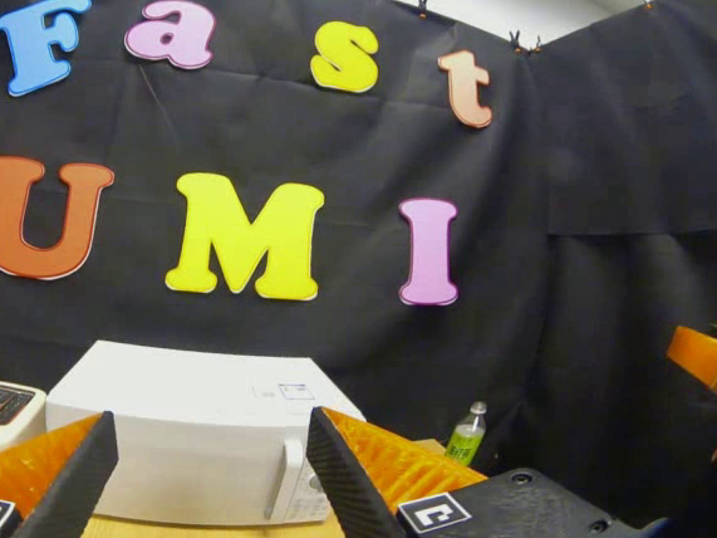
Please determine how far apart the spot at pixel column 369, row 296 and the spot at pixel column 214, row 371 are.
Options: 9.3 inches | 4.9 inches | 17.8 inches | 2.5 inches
17.8 inches
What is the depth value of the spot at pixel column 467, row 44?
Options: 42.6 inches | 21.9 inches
42.6 inches
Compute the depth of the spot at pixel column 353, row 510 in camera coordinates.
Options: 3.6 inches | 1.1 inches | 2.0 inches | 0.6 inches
3.6 inches
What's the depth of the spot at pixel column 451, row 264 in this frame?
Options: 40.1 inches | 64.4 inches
40.1 inches
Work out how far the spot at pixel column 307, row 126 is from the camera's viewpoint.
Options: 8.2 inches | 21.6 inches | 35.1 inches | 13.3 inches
35.1 inches
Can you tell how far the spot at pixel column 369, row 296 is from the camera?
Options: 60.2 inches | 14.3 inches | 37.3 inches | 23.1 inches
37.3 inches
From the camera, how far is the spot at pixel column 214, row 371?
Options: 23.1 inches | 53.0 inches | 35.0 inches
23.1 inches
